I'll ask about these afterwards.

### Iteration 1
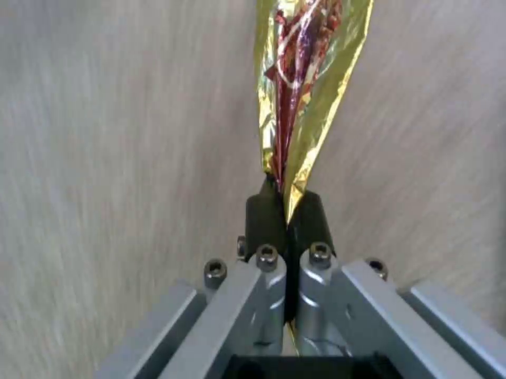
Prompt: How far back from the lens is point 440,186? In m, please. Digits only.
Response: 0.173

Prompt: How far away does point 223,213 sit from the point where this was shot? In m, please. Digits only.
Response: 0.169

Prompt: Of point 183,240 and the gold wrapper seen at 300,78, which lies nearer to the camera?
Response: gold wrapper seen at 300,78

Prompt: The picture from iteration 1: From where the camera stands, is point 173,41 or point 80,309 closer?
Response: point 80,309

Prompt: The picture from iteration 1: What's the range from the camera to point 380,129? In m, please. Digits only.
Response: 0.179


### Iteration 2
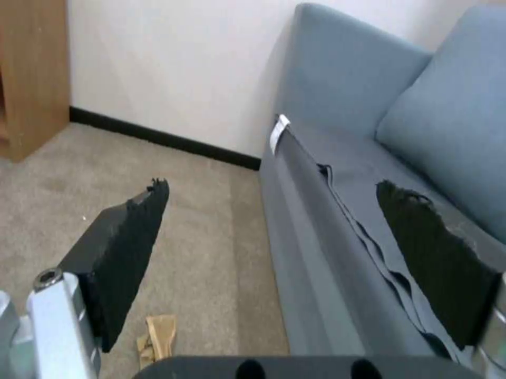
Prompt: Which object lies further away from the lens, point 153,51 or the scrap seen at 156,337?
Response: point 153,51


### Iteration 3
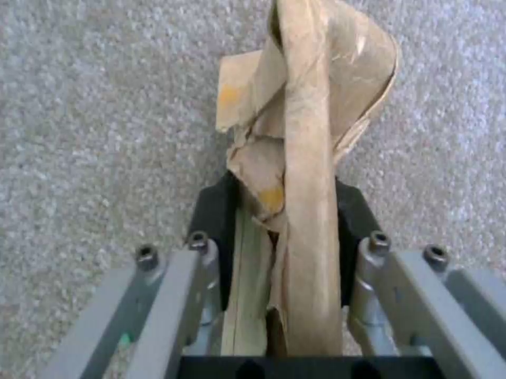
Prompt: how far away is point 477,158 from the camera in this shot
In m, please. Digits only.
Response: 0.151

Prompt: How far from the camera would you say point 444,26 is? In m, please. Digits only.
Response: 0.145

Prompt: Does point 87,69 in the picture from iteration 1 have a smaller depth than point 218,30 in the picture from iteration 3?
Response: no

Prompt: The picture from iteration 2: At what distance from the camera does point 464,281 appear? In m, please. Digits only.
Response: 0.081

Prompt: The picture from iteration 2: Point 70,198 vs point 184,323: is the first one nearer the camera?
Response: no

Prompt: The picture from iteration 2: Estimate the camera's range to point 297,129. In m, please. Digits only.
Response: 0.776

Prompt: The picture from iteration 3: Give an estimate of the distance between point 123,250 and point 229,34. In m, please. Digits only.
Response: 0.086

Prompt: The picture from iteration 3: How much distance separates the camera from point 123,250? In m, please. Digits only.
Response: 0.111

